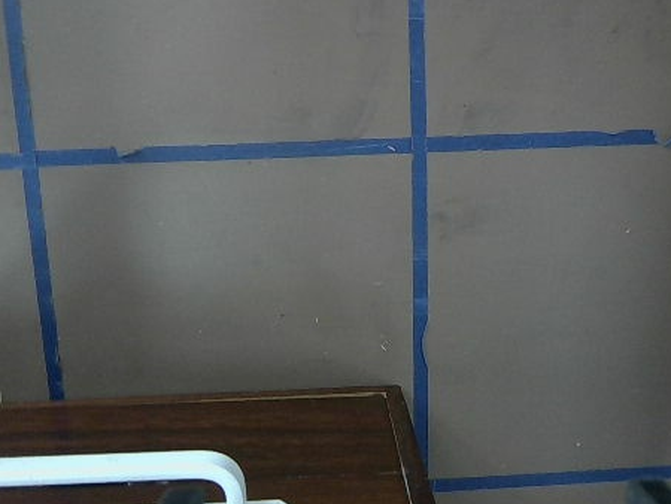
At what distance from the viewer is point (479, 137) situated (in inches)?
17.15

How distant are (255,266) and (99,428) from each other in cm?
13.6

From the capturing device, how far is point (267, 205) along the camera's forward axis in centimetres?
44.4

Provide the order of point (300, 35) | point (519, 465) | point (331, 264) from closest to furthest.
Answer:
point (300, 35) → point (331, 264) → point (519, 465)

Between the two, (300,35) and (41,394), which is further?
(41,394)

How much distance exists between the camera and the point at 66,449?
39.8 cm

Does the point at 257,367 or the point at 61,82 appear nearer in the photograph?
the point at 61,82

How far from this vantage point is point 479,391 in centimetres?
47.2

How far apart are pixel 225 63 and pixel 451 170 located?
0.512 feet

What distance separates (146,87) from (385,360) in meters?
0.234

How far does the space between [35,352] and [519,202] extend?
33.4 centimetres

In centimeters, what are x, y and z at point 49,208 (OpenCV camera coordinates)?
(-18.1, -2.8, 44.4)

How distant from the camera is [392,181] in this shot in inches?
17.38

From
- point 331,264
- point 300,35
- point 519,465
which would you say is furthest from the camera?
point 519,465

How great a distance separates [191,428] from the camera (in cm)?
41.7

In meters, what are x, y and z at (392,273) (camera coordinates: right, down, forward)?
(0.038, 0.014, 0.455)

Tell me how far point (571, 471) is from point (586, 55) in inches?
11.28

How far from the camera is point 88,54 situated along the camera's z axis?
1.390 feet

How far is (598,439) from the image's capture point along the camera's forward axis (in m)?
0.481

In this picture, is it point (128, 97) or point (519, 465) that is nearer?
point (128, 97)

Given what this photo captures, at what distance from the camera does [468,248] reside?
0.451 m

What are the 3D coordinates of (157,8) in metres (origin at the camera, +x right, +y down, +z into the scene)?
(-0.107, -0.147, 0.418)

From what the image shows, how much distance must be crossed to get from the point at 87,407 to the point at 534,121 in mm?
340
